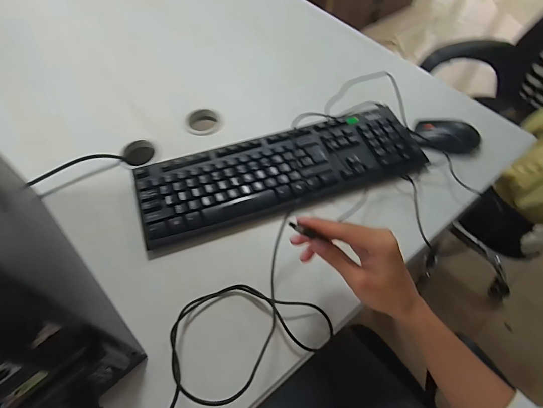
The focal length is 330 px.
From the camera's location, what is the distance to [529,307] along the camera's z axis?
1142 millimetres

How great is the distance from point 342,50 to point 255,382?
2.150 feet

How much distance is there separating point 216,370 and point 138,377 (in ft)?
0.28

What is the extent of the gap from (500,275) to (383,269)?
1112 mm

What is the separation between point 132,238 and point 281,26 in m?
0.59

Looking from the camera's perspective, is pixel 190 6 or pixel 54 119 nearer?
pixel 54 119

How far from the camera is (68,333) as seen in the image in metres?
0.24

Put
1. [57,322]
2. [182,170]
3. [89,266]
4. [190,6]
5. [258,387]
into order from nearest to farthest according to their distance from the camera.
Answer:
1. [57,322]
2. [258,387]
3. [89,266]
4. [182,170]
5. [190,6]

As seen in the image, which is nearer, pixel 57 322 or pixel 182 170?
pixel 57 322

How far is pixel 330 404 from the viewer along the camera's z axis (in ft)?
1.88

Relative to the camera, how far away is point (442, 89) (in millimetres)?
597

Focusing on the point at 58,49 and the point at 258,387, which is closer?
the point at 258,387

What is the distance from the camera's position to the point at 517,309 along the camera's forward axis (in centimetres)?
116.3

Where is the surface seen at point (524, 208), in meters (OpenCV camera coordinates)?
(0.591, 0.010, 0.777)

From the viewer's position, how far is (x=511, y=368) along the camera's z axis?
1168 mm

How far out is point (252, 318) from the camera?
41.8cm

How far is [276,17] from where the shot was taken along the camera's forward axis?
771 mm

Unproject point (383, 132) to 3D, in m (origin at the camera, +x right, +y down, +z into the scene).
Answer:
(0.183, -0.117, 0.544)

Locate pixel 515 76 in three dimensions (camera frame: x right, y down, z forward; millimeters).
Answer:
(728, -379, 991)

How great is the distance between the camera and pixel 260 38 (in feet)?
2.58

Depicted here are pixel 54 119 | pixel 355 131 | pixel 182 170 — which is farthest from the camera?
pixel 54 119

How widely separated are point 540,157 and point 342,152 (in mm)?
571

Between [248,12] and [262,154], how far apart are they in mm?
479
